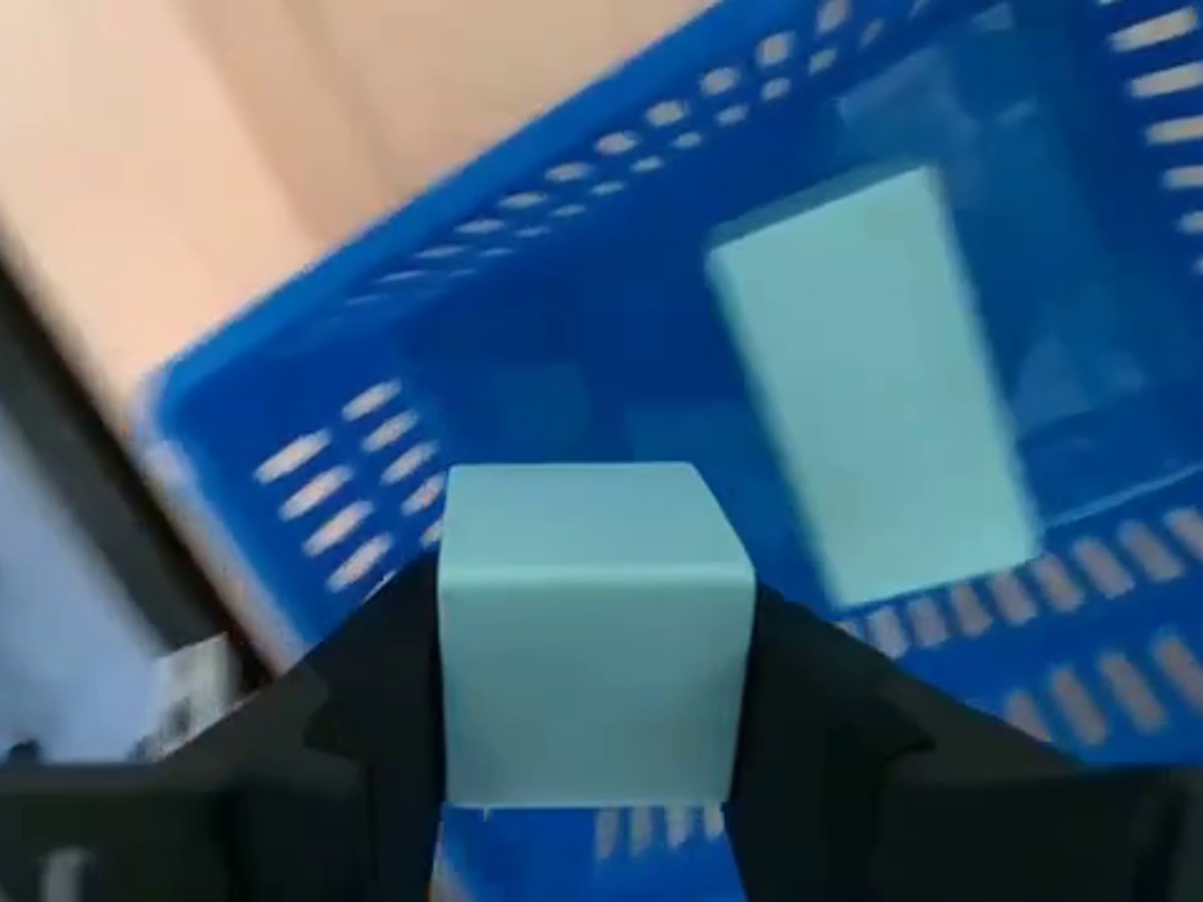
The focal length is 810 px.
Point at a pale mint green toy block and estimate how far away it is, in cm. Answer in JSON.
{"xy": [595, 575], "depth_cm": 7.8}
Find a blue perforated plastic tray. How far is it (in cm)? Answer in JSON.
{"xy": [499, 334], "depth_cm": 17.1}
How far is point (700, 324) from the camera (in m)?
0.160
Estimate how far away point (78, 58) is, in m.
0.175
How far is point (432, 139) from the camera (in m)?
0.161
